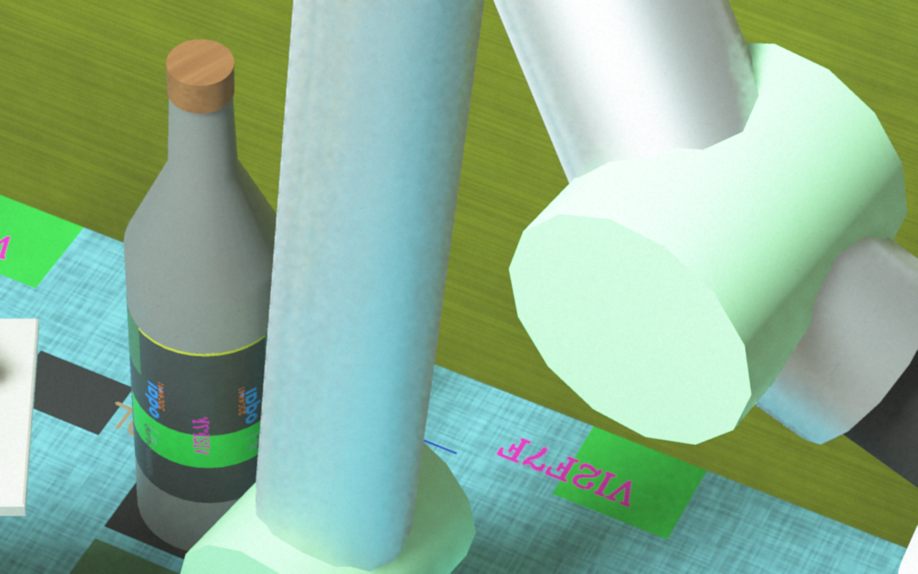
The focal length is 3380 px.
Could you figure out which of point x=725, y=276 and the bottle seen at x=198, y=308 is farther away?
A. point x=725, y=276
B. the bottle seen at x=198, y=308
B
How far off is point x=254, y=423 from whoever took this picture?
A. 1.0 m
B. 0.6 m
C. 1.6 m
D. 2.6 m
C
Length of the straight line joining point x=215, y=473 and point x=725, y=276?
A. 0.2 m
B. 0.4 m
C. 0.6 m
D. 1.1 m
C
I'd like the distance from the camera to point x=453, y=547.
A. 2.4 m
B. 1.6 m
B
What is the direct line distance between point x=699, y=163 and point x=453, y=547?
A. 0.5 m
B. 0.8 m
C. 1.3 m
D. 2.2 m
A
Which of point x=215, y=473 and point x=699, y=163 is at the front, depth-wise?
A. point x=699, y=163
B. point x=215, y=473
A
